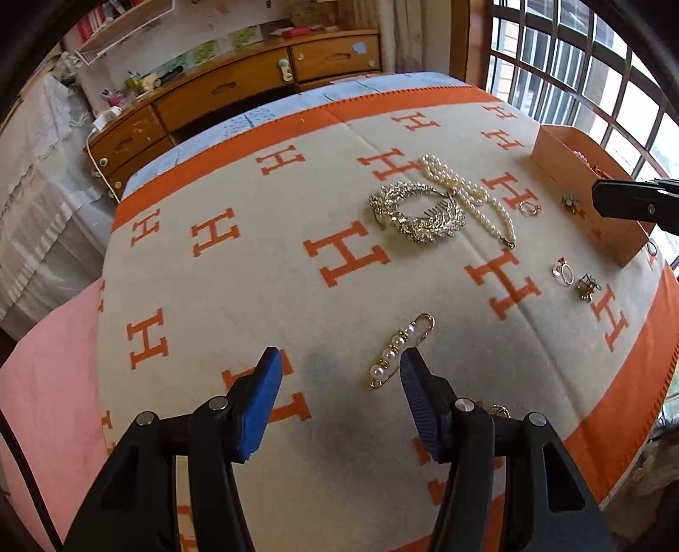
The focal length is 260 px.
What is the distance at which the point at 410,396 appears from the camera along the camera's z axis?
101 millimetres

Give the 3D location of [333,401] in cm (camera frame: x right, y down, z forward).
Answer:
(-0.3, 6.2, 13.5)

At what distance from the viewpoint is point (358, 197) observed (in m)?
0.206

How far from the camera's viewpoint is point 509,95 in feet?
1.747

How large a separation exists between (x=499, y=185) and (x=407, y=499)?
25.9cm

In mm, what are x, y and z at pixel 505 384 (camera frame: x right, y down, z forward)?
(99, 57, 124)

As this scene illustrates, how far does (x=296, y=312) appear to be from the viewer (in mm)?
164

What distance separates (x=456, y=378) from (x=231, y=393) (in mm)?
117

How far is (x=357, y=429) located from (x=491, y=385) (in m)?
0.081

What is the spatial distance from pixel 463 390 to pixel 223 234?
8.41 inches

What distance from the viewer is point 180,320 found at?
0.171 meters

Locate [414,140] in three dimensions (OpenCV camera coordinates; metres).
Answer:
(0.083, -0.161, 0.244)

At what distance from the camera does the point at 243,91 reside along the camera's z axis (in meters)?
0.668

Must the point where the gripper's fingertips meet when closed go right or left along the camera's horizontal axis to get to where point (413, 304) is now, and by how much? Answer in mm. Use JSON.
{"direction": "right", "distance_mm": 47}

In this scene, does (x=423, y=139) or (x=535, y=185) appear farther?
(x=423, y=139)

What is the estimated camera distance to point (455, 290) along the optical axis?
157 mm

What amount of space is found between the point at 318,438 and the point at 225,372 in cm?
7.1

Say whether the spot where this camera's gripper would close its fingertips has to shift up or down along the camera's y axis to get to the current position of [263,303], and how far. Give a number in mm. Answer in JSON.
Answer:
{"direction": "up", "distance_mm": 25}

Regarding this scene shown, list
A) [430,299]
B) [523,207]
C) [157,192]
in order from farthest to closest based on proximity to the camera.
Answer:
[157,192], [523,207], [430,299]

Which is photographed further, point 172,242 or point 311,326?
point 172,242

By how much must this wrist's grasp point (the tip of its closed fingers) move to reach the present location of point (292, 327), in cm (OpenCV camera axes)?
(-2.8, -1.1, 2.8)

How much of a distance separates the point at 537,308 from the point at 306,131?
0.302 m

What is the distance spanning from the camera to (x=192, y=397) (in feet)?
0.468

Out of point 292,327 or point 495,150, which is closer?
point 292,327

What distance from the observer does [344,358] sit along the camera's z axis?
0.479 ft

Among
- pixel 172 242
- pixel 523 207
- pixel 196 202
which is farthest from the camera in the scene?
pixel 196 202

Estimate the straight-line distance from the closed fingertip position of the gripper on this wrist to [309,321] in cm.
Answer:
3.7
